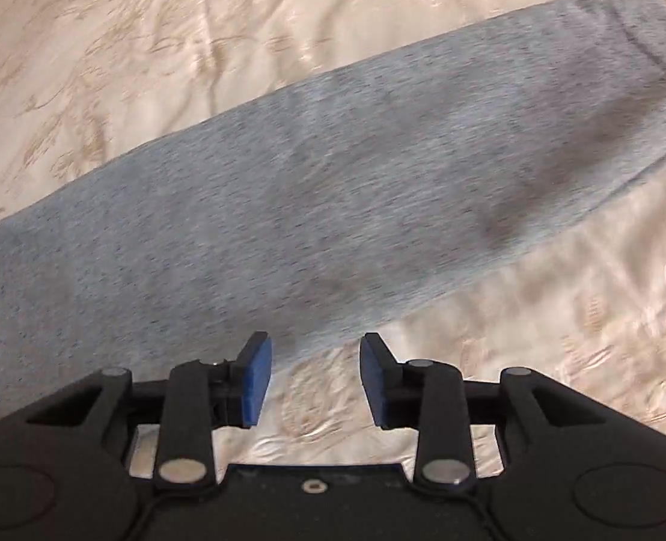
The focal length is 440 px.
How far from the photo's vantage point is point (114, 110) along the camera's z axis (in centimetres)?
32.8

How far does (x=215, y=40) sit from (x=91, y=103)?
0.430ft

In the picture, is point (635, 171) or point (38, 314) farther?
point (38, 314)

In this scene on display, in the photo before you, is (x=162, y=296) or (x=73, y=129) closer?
(x=162, y=296)

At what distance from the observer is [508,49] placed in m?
0.25

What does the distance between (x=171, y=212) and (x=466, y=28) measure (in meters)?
0.24

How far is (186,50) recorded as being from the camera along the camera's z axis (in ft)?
1.08

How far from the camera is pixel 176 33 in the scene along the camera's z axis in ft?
1.12

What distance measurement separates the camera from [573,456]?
5.7 cm

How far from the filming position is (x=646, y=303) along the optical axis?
7.06 inches

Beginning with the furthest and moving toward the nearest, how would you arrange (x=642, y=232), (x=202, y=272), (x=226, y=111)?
1. (x=226, y=111)
2. (x=202, y=272)
3. (x=642, y=232)

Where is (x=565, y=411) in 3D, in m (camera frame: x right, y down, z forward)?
(0.045, 0.028, 0.075)

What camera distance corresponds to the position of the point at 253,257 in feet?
0.81

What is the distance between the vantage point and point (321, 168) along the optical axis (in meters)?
0.25

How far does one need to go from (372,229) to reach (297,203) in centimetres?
4.7

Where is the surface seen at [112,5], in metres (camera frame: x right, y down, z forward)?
(-0.262, -0.310, 0.413)

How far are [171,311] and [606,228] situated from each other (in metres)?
0.24

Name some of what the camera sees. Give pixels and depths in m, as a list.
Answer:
- pants (305,212): 0.247 m
- bedspread (245,20): 0.324 m
